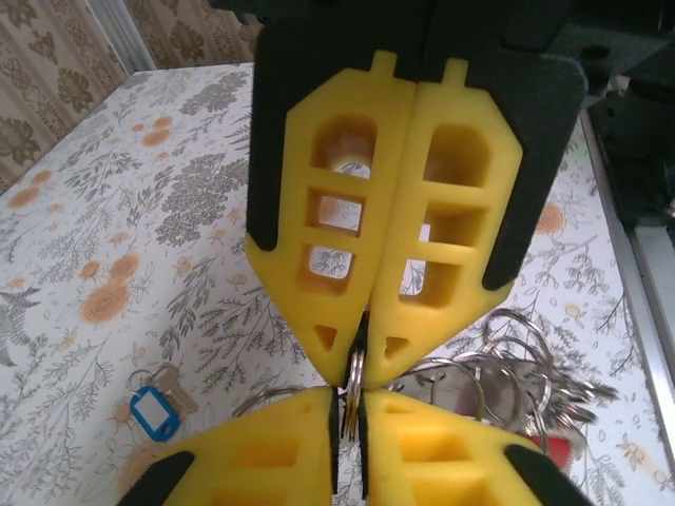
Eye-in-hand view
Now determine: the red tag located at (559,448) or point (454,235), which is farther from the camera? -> the red tag located at (559,448)
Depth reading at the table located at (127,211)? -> 18.4 inches
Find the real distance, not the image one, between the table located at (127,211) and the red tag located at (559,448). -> 18.4 inches
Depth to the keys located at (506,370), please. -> 10.1 inches
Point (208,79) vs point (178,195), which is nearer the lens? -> point (178,195)
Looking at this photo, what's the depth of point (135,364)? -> 12.9 inches
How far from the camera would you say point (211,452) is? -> 2.4 inches
